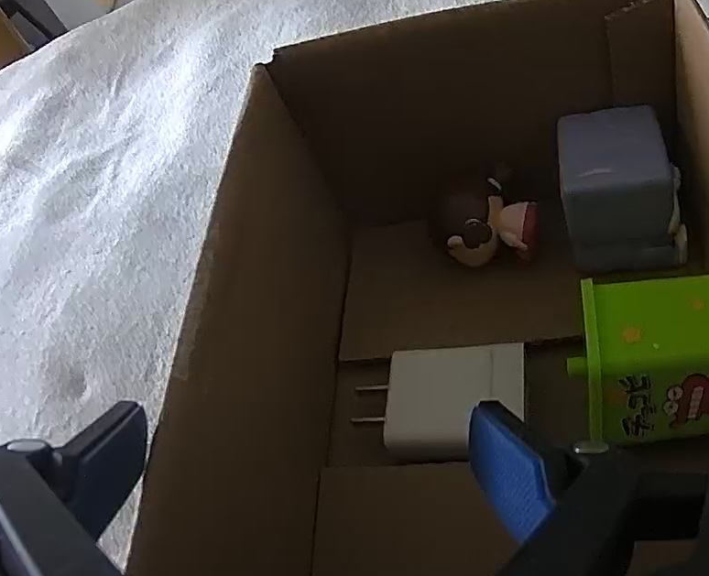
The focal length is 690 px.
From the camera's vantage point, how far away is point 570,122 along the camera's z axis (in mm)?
217

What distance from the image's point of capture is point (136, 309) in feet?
1.05

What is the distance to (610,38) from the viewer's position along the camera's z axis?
0.20 meters

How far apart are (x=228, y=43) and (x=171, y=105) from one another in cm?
7.5

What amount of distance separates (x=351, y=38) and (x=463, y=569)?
0.17 metres

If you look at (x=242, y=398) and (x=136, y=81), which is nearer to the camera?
(x=242, y=398)

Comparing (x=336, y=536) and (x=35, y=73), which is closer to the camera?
(x=336, y=536)

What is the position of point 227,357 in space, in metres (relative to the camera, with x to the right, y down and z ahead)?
(-0.032, 0.018, 0.173)

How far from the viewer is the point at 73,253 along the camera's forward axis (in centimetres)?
37.9

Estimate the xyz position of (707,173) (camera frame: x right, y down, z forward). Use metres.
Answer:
(0.107, -0.033, 0.184)

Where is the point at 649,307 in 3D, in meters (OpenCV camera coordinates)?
(0.078, 0.006, 0.168)

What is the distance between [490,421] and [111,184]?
362 mm

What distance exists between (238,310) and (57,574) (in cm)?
12.0

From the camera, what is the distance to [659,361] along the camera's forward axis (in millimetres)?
159

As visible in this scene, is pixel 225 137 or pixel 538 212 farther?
pixel 225 137

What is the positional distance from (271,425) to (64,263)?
243 mm

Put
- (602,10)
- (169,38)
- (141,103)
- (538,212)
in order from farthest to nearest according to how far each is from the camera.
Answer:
1. (169,38)
2. (141,103)
3. (538,212)
4. (602,10)

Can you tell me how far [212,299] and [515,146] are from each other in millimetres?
126

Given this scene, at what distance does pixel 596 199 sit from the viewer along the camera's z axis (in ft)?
0.65

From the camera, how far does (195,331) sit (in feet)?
0.53

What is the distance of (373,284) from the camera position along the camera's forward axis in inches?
10.14

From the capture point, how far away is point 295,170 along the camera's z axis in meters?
0.23

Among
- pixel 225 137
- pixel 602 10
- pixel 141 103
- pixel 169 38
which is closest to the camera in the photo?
pixel 602 10
